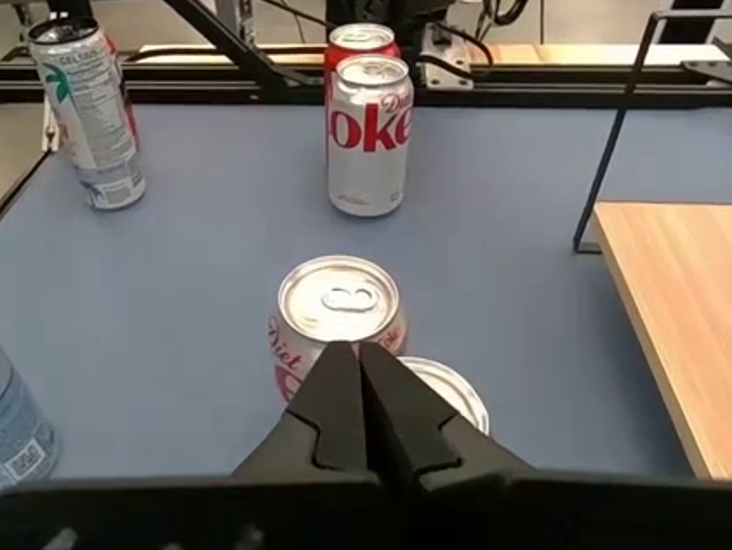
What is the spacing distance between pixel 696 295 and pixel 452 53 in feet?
1.41

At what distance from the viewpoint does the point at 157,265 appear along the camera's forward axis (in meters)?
0.45

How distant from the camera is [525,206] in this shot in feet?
1.69

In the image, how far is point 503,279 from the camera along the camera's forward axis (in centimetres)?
44.7

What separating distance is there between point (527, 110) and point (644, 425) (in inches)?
15.47

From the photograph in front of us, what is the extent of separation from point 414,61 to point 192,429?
0.47 meters

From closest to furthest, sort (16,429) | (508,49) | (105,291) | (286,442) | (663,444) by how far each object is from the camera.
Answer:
(286,442) < (16,429) < (663,444) < (105,291) < (508,49)

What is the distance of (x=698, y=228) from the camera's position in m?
0.42

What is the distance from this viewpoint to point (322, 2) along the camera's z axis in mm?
1025

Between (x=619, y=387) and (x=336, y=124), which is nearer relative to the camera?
(x=619, y=387)

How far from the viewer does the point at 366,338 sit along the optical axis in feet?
0.79

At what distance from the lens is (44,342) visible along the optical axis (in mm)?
383

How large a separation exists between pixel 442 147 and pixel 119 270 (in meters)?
0.34

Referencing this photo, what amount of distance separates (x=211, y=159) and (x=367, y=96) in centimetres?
21.8

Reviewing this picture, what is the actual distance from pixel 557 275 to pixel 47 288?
400 mm

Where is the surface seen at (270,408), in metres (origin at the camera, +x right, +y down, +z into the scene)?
(-0.061, 0.084, 0.354)

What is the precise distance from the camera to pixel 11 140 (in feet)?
7.43

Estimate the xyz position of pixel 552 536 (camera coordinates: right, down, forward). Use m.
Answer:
(0.013, 0.019, 0.042)

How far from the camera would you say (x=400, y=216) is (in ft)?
1.64

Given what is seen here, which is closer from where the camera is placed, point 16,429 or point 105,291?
point 16,429

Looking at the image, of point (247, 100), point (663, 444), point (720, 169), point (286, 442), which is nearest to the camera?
point (286, 442)

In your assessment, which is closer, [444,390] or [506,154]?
[444,390]

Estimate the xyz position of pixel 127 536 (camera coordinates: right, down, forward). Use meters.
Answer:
(-0.015, 0.017, 0.035)
